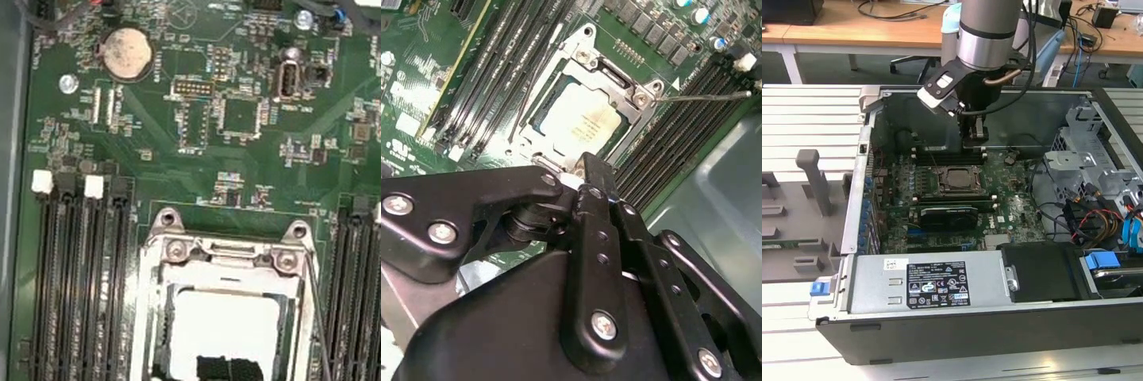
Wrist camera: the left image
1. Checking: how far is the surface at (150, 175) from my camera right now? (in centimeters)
22.6 cm
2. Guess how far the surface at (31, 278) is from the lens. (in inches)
9.0 in
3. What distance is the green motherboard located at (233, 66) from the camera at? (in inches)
8.7 in
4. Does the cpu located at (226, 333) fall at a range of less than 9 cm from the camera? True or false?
False
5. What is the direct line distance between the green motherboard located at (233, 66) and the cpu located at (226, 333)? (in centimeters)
11.2 cm
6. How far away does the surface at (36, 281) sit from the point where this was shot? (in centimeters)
22.7 cm
